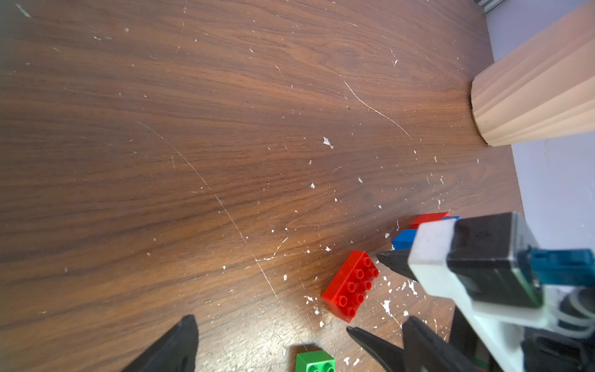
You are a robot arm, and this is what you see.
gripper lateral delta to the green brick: 1.6 centimeters to the right.
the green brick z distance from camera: 18.9 centimeters.
